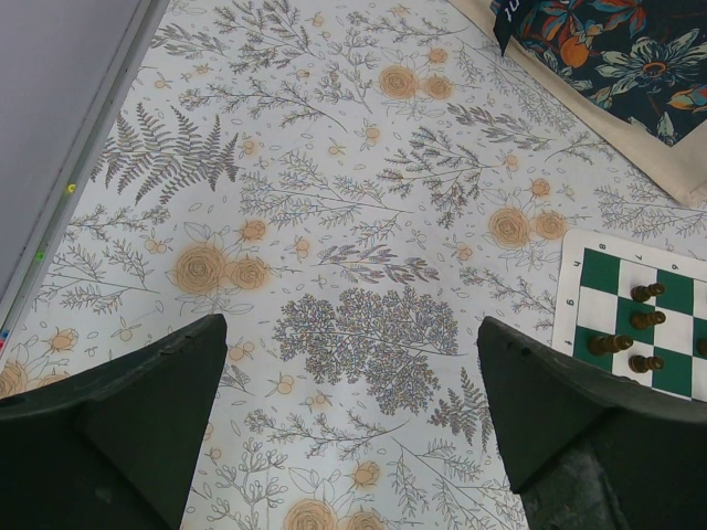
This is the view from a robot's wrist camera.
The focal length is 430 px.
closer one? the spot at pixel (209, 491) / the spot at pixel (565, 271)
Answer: The spot at pixel (209, 491).
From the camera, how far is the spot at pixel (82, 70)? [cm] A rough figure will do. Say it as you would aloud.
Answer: Forty-one centimetres.
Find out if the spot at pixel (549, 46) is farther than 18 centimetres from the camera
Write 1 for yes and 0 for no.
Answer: 1
